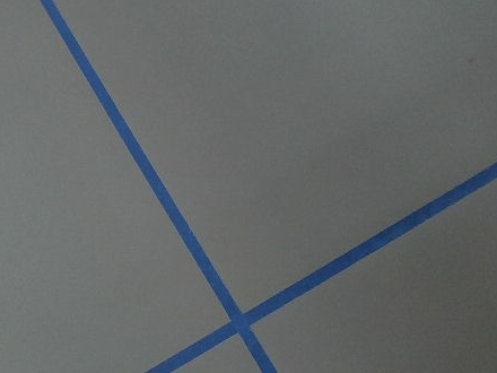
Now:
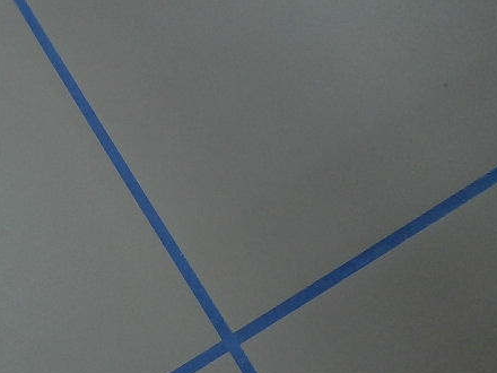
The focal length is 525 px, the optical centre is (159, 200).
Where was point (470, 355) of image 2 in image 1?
[488, 340]
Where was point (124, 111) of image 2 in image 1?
[133, 82]
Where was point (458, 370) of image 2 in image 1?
[475, 355]
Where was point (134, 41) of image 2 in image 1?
[145, 8]
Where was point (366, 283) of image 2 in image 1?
[382, 264]
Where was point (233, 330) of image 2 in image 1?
[242, 311]
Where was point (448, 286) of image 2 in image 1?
[468, 269]
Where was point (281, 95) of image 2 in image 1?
[298, 68]
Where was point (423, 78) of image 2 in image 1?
[447, 53]
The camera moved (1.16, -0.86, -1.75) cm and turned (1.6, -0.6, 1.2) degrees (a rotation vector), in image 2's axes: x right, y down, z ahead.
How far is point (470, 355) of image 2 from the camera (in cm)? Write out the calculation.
Match in image 1: (488, 340)
Lens distortion: small
Corrected for the turn = (488, 340) rotated by (-1.6, 0.6, -1.2) degrees = (501, 350)
Shift in x = 501 - 470 = 31 px
Pixels from centre = 501 - 159 = 342 px
Depth = (focal length · move right - pixels from centre · move ahead) / shift = (525 · 1.16 - 342 · (-1.75)) / 31 = (609 - (-598.5)) / 31 = 1207.5 / 31 = 39.0 cm
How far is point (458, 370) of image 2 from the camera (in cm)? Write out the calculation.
Match in image 1: (475, 355)
Lens distortion: small
Corrected for the turn = (475, 355) rotated by (-1.6, 0.6, -1.2) degrees = (489, 365)
Shift in x = 489 - 458 = 31 px
Pixels from centre = 489 - 159 = 330 px
Depth = (focal length · move right - pixels from centre · move ahead) / shift = (525 · 1.16 - 330 · (-1.75)) / 31 = (609 - (-577.5)) / 31 = 1186.5 / 31 = 38.3 cm
